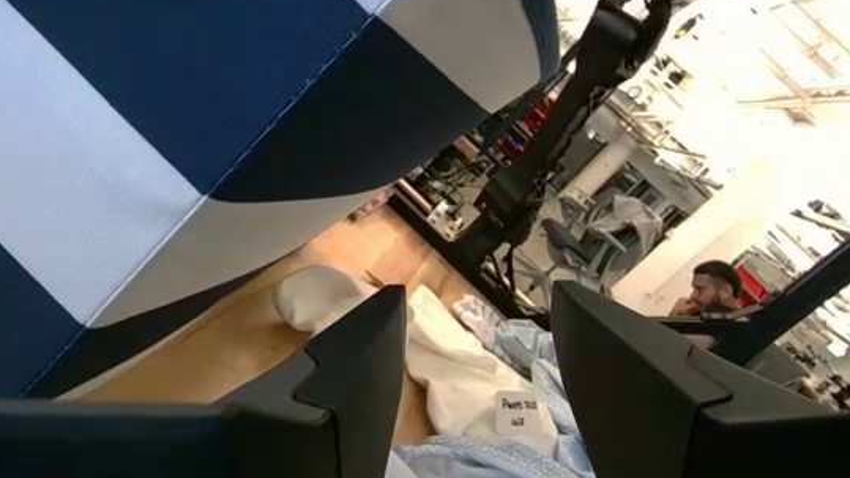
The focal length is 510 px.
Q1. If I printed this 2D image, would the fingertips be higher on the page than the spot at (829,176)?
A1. no

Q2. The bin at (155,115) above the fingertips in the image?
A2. yes

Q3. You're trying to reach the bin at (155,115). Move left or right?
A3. left

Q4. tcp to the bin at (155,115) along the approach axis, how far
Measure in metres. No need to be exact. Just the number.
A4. 0.04

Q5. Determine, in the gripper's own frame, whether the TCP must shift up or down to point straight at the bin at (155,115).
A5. up

